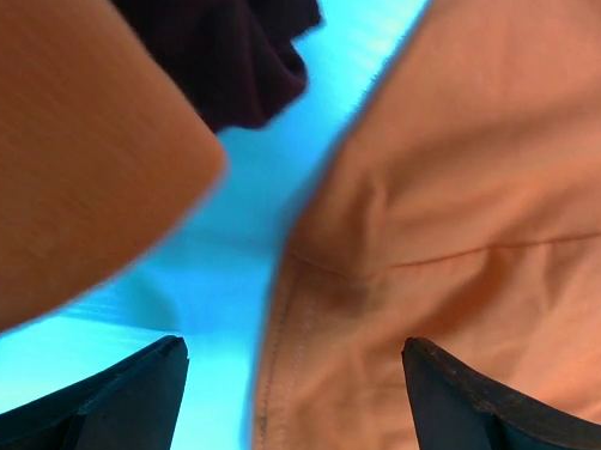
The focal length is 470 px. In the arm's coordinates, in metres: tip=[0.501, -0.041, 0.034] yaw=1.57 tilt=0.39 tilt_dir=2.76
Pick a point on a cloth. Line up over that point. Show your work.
Cloth: at (225, 48)
Where the gripper would land: (291, 330)
Offset right in the image ≈ -0.013 m
Offset up in the image ≈ 0.085 m
Image right, in the arm's axes = (cos(yaw), sin(yaw)) = (cos(1.57), sin(1.57)) = (0.001, 1.000)
Image up, in the arm's axes = (-sin(yaw), cos(yaw)) = (-1.000, 0.001)
Move = offset right × image right + offset up × image up = -0.013 × (0.001, 1.000) + 0.085 × (-1.000, 0.001) = (-0.085, -0.013) m
New position = tip + move = (0.501, -0.041) + (-0.085, -0.013) = (0.416, -0.054) m
Length of the move = √((-0.085)² + (-0.013)²) = 0.086 m
Lined up to begin with (within 0.02 m)? 0.086 ≥ 0.02, so no
